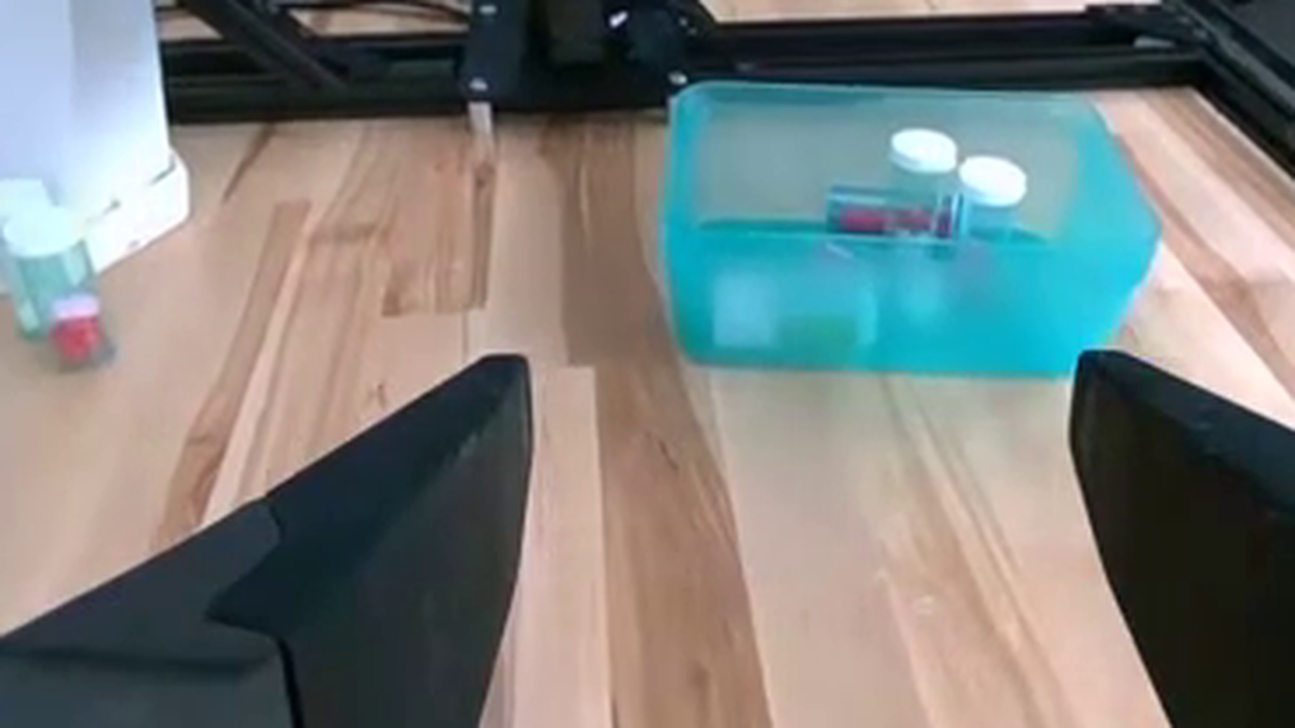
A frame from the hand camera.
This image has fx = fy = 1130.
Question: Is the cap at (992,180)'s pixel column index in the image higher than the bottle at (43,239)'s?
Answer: yes

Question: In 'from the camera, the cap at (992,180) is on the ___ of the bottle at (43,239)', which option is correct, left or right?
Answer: right

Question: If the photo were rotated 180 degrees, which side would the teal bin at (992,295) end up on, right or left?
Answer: left

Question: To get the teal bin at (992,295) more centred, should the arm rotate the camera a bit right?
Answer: yes

